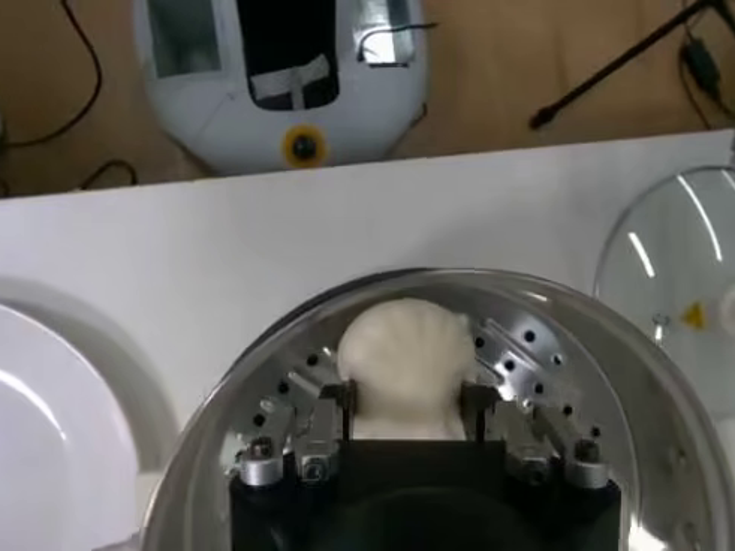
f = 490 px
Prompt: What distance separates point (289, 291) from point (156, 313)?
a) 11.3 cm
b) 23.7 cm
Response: a

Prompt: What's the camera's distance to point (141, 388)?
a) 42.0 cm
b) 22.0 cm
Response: a

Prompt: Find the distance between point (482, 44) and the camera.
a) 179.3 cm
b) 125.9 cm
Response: b

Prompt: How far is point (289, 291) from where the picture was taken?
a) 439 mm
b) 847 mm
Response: a

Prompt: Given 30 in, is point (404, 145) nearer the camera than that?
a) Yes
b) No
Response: b

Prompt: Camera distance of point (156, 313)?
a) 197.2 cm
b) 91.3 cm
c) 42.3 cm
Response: c

